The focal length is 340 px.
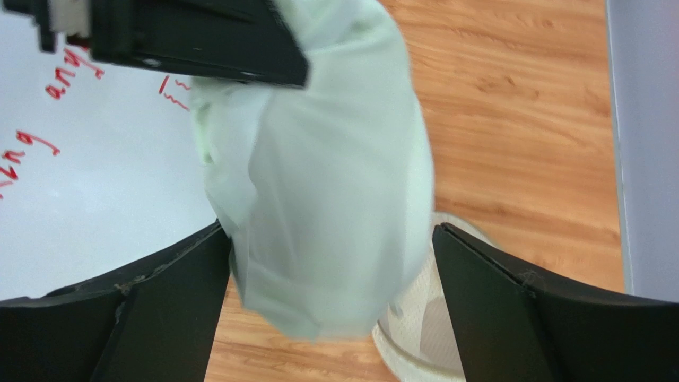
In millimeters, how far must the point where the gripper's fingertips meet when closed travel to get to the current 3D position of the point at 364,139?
49

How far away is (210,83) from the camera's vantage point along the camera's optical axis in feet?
0.477

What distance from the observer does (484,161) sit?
0.415 m

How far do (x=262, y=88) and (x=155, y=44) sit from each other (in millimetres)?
46

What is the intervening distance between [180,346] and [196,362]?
0.050ft

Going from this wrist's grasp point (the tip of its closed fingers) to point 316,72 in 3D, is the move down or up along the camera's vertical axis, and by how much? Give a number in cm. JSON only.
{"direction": "up", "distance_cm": 7.2}

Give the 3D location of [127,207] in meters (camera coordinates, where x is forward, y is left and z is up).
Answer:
(0.294, 0.180, -0.016)

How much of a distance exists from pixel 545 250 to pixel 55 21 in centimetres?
44.9

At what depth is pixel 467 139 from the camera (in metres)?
0.422

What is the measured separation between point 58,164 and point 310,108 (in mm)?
233

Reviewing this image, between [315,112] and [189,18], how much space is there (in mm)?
63

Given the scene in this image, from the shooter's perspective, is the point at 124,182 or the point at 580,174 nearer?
the point at 124,182

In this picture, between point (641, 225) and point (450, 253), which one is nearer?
point (450, 253)

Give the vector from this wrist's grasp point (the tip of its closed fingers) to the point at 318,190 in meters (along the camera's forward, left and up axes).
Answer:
(0.009, 0.007, 0.017)

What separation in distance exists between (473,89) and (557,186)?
0.158 metres

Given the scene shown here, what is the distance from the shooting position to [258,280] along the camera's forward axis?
14.0 cm

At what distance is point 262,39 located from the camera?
140 millimetres

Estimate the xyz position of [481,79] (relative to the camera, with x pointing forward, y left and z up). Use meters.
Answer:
(0.450, -0.193, 0.146)

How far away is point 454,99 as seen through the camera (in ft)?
1.437

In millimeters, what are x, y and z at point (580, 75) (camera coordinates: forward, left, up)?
(464, -336, 157)

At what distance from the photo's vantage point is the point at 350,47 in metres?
0.162

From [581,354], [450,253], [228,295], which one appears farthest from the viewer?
[228,295]

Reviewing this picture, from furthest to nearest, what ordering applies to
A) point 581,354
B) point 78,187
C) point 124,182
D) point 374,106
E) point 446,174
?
point 446,174
point 124,182
point 78,187
point 374,106
point 581,354

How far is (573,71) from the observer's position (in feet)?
1.524

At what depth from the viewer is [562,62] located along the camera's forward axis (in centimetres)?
46.7

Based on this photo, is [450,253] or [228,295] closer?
[450,253]

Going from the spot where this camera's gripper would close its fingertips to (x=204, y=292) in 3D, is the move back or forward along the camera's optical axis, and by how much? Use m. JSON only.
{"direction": "back", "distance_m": 0.034}
